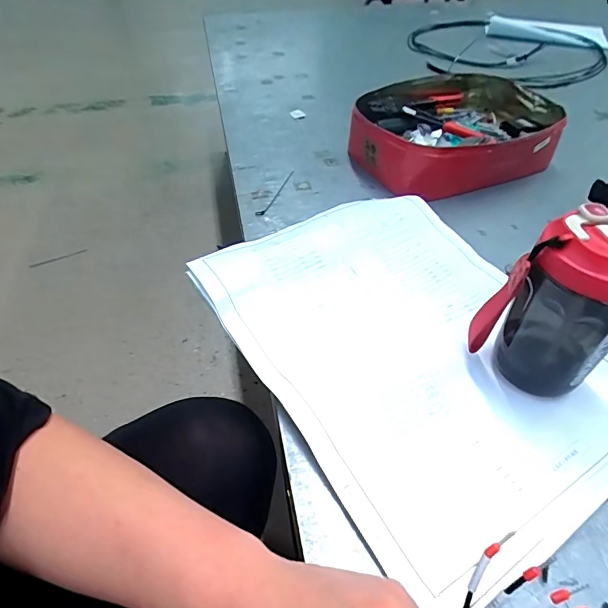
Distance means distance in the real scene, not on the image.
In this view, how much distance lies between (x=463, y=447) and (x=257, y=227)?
0.356 meters

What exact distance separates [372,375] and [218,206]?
3.507 ft

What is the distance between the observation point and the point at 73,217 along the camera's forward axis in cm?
125.5

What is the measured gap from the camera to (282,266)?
47.7 centimetres

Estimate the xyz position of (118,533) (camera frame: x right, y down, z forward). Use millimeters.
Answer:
(-106, 132, 248)

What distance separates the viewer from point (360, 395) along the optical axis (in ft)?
1.257

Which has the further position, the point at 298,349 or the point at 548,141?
the point at 548,141

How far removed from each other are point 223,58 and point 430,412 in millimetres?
1078

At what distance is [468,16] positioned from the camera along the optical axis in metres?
1.555

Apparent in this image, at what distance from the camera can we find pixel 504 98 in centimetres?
77.3

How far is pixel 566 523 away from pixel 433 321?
0.656ft

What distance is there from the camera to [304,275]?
0.479 metres

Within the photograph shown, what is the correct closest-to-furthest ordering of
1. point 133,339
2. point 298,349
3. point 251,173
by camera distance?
point 298,349 < point 251,173 < point 133,339

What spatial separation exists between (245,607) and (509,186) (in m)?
0.645

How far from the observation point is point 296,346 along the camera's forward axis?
0.422 m

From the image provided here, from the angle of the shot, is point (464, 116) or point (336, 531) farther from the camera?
point (464, 116)

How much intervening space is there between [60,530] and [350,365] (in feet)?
0.831

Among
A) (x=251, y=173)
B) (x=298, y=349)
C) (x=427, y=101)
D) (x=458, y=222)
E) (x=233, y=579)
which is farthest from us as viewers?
(x=427, y=101)

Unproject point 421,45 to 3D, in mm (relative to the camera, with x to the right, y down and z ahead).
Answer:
(317, -701, 1171)

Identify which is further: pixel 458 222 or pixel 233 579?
pixel 458 222

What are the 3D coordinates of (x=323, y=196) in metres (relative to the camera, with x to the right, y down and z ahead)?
(0.028, -0.151, 0.611)

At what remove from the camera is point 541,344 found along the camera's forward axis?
37.9cm

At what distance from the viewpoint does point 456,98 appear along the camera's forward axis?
783mm
